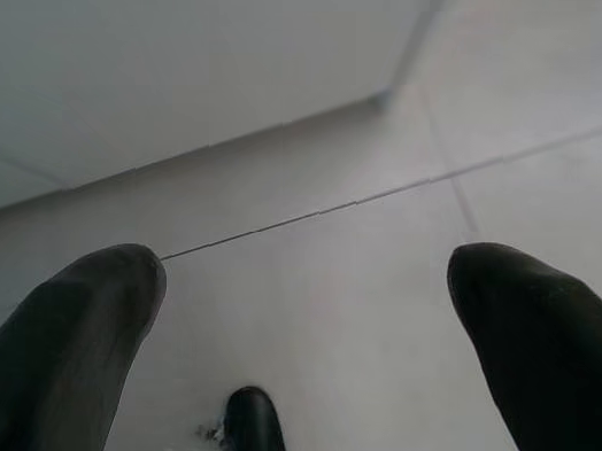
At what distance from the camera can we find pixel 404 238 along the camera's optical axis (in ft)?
2.145

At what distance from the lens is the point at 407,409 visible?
2.023 feet

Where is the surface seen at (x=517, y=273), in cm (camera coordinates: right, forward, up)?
(3.7, 8.0, -0.8)

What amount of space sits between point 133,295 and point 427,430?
0.612 meters

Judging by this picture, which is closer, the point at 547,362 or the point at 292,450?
the point at 547,362

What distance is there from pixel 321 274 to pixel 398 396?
0.186m

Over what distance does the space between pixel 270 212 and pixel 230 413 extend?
0.879ft

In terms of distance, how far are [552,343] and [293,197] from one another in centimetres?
60.2

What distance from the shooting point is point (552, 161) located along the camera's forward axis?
0.685 meters

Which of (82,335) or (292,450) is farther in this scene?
(292,450)

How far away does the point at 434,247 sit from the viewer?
0.653m

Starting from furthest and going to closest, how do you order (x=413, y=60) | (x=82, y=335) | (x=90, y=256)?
1. (x=413, y=60)
2. (x=90, y=256)
3. (x=82, y=335)

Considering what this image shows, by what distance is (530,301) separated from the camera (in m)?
0.074

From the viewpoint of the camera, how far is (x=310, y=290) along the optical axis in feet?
2.083

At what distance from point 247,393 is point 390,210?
1.011 feet

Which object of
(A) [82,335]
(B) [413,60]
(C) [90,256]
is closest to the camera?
(A) [82,335]

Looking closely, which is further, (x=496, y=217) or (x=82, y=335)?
(x=496, y=217)

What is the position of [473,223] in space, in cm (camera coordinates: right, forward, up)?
(24.2, 66.1, 0.4)

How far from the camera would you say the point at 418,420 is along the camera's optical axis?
2.016ft

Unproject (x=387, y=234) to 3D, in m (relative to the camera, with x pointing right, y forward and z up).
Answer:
(0.120, 0.653, -0.012)

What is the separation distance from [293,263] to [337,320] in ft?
0.316

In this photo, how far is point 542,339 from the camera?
7.2 cm

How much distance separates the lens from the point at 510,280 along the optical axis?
0.264ft
